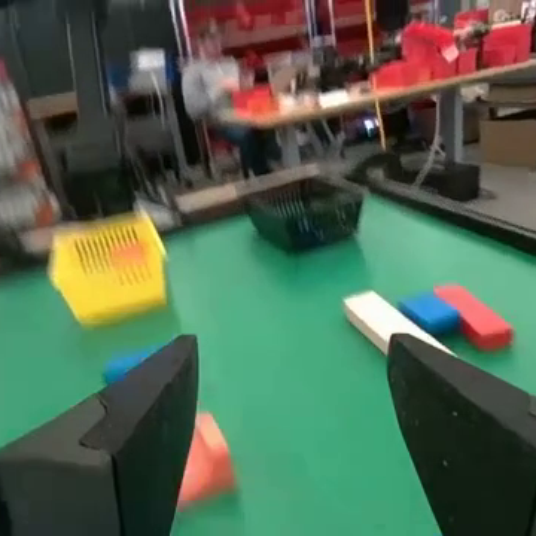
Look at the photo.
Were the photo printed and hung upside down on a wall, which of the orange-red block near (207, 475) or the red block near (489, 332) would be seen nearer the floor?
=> the red block
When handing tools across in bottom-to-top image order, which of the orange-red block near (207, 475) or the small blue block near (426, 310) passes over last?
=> the small blue block
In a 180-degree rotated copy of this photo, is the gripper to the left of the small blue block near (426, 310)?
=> no
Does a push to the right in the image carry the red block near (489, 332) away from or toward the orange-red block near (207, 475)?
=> away from
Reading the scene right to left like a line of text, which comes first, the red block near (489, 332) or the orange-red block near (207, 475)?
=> the red block
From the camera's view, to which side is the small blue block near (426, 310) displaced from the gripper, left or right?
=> right
